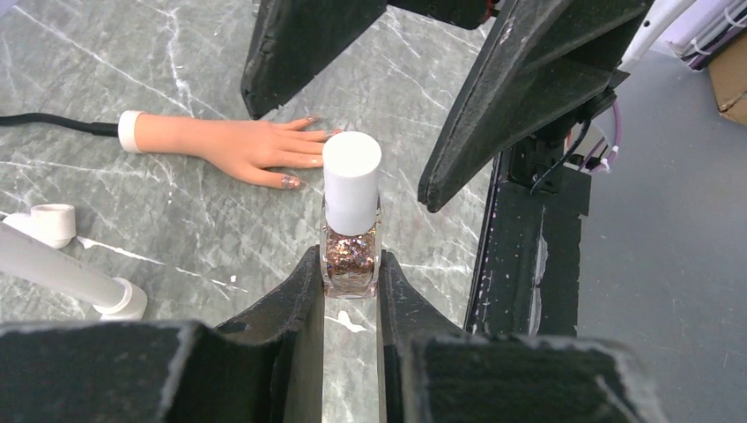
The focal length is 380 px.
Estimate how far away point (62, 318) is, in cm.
37.4
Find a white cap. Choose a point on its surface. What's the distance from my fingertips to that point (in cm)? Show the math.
Where the fingertips would meet: at (356, 258), depth ~ 14.9 cm
White cap: at (351, 153), depth ~ 9.8 cm
Ahead = object depth - fingertip depth = 9.8 - 14.9 = -5.1 cm
Right of the fingertips ~ 0.1 cm
Down from the fingertips ~ -3.3 cm
Total distance = sqrt(ahead**2 + right**2 + down**2) = sqrt((-5.1)**2 + 0.1**2 + (-3.3)**2) = 6.1 cm
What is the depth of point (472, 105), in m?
0.08
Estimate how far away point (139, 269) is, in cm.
40.2
